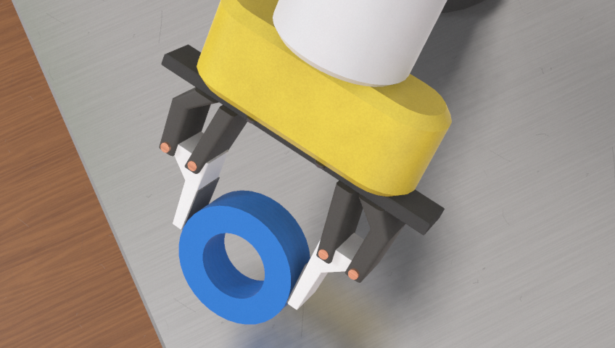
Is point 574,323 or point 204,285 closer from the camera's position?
point 204,285

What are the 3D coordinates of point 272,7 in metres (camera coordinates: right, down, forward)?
(-0.014, -0.067, 0.393)

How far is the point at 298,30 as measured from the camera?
360 millimetres

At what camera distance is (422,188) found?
0.61m

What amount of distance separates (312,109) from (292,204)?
234 mm

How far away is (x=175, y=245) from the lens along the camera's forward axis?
60.0 centimetres

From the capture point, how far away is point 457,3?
25.19 inches

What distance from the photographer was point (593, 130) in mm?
623

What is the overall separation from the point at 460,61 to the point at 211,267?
0.27 metres

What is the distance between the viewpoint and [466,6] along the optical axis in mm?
647

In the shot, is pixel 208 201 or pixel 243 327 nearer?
pixel 208 201

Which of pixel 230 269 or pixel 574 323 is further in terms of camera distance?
pixel 574 323

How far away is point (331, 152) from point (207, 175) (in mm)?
74

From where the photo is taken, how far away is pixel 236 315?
1.462ft

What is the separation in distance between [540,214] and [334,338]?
0.15m

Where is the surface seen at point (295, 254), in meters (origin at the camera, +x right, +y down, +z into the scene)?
(-0.005, 0.035, 0.428)

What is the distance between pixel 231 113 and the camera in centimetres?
40.7

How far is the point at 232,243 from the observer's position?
60.0cm

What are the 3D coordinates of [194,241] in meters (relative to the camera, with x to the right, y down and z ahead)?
(-0.051, 0.031, 0.442)

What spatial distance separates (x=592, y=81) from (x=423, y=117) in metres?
0.30
